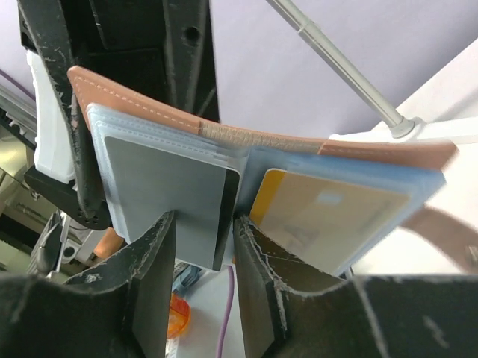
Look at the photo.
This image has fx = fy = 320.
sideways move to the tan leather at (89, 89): Left: 42 mm
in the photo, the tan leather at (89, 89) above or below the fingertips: Above
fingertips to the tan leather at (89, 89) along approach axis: 20 mm
